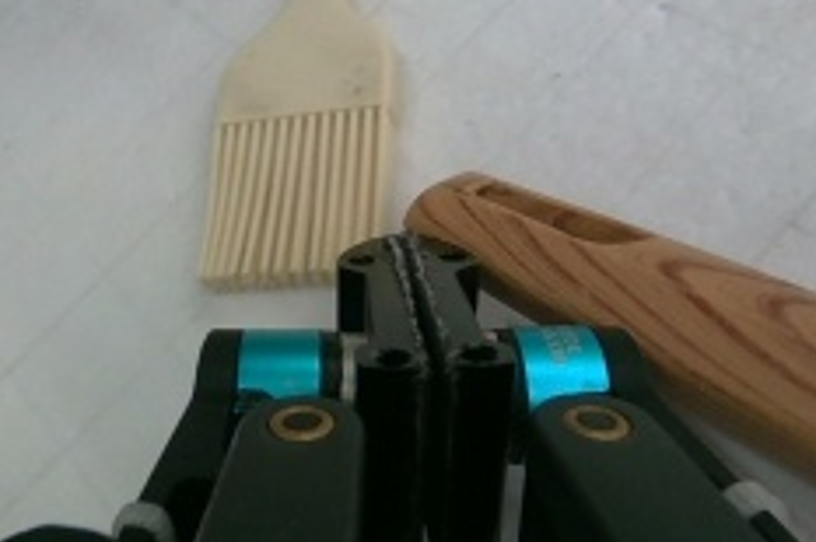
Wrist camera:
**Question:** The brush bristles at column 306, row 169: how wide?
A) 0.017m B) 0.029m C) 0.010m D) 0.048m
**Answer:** B)

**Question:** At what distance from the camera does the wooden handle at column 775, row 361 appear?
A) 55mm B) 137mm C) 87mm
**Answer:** C)

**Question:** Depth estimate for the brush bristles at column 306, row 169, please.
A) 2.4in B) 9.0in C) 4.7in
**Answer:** C)

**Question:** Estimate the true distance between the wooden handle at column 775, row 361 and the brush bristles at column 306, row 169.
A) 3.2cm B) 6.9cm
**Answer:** B)

